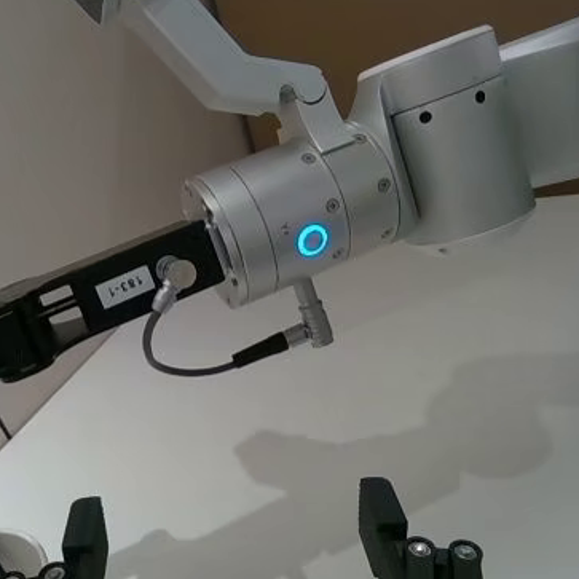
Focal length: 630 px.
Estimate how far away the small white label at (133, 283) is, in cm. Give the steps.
Real size ~ 2.1 cm
Edges: (99, 298), (152, 276)
Size in the image = sqrt((152 - 99)**2 + (298 - 276)**2) = 57 px
Depth = focal length * real size / size in the image = 630 * 2.1 / 57 = 23.2 cm
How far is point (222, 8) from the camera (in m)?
0.84
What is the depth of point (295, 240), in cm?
24.4
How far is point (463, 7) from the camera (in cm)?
69.6
